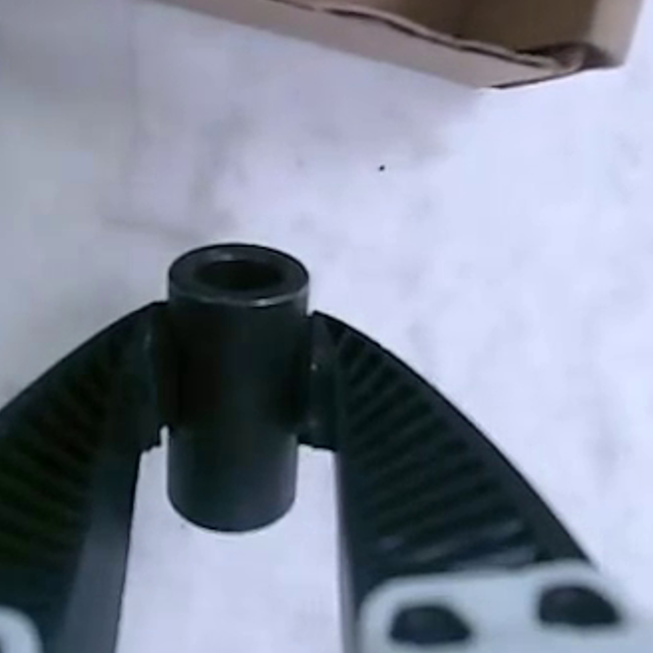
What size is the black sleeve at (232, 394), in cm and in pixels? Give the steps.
Physical size ≈ 4.1 cm
Edge pixels: (225, 530), (240, 245)
Size in the image = sqrt((240 - 225)^2 + (530 - 245)^2) = 285 px
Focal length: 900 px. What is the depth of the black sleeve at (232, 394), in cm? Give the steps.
Distance = focal length * physical size / size in the image = 900 * 4.1 / 285 = 12.9 cm
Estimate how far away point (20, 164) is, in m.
0.151
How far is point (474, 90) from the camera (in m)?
0.155
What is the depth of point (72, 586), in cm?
8.4
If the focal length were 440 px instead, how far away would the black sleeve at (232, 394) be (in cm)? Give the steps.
Distance = focal length * physical size / size in the image = 440 * 4.1 / 285 = 6.3 cm
